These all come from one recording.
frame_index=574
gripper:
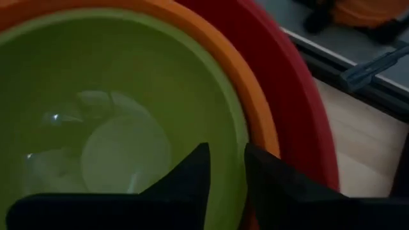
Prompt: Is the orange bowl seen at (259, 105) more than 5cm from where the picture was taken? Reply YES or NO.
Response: YES.

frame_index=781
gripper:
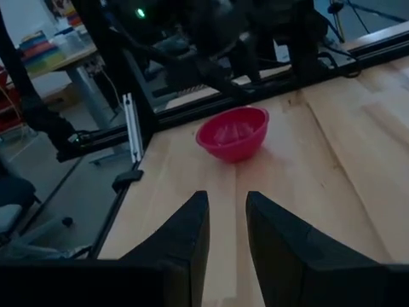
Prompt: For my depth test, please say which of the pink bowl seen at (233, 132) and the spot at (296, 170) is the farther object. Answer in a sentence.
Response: Seen from the camera, of the pink bowl seen at (233, 132) and the spot at (296, 170) the further one is the pink bowl seen at (233, 132).

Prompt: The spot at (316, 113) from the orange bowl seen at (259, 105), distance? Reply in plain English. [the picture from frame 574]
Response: Straight-line distance, the spot at (316, 113) to the orange bowl seen at (259, 105): 2.8cm.

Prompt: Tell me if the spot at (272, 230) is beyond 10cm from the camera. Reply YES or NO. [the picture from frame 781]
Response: NO.

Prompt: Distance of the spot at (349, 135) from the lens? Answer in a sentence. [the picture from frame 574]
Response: Relative to the camera, the spot at (349, 135) sits at a depth of 21.1cm.

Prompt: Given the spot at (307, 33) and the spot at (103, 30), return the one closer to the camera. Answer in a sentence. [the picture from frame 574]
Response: Of the two, the spot at (307, 33) and the spot at (103, 30), the one nearest the camera is the spot at (103, 30).

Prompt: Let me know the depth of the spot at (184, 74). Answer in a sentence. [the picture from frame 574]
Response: The depth of the spot at (184, 74) is 14.0cm.

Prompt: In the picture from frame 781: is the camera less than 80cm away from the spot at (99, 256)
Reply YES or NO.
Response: YES.

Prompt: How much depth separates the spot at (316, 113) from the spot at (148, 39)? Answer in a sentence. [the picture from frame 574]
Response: Along the optical axis, the spot at (148, 39) lies beyond the spot at (316, 113) by 3.2cm.

